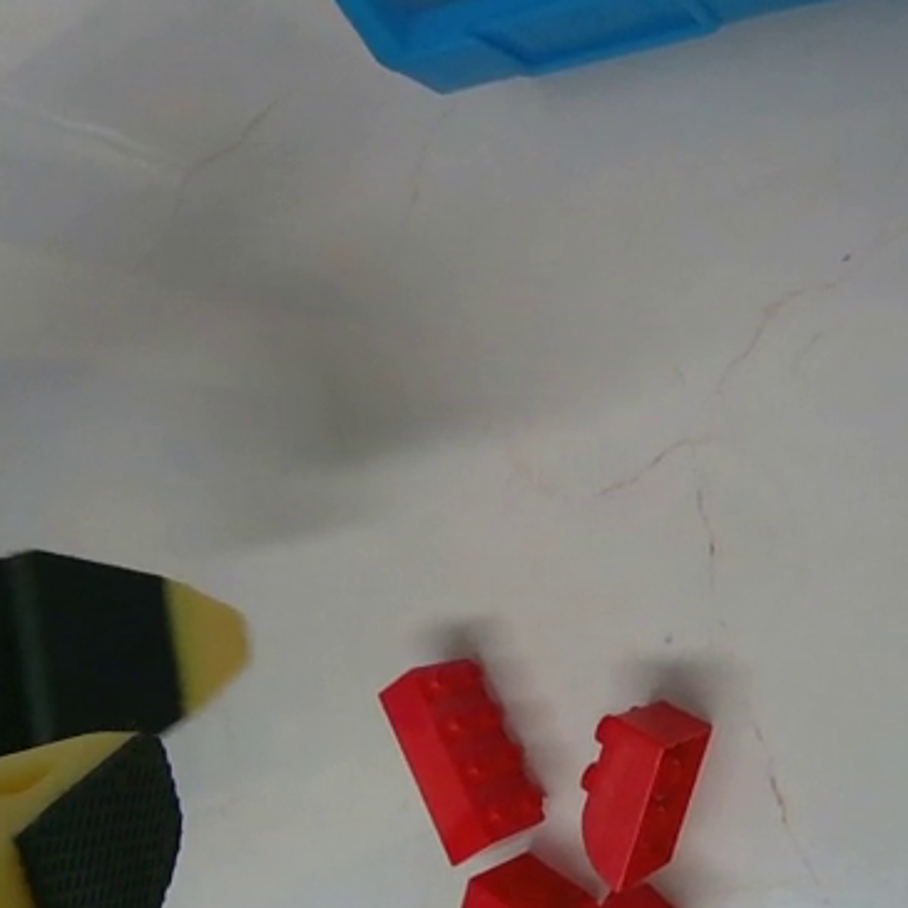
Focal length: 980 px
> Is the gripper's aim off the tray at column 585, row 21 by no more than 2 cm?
no
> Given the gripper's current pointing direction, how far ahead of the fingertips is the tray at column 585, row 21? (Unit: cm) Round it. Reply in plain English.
Along the gripper's pointing direction, the tray at column 585, row 21 lies ahead of the fingertips by 25 cm.
